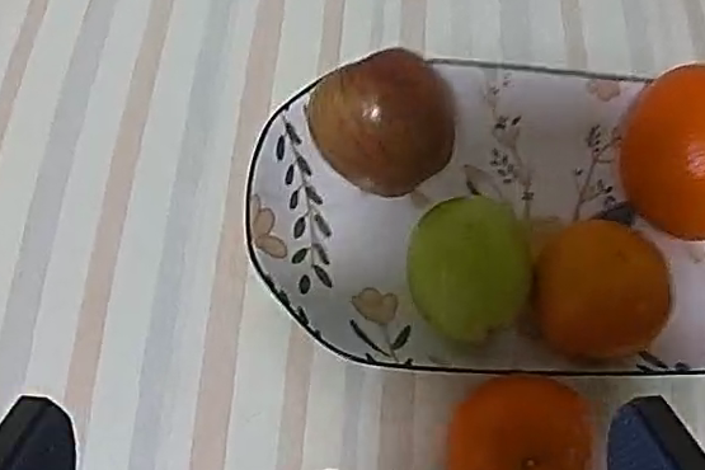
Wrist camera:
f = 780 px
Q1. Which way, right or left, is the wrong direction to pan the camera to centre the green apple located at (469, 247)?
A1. left

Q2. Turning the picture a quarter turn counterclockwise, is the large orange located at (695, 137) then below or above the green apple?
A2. above

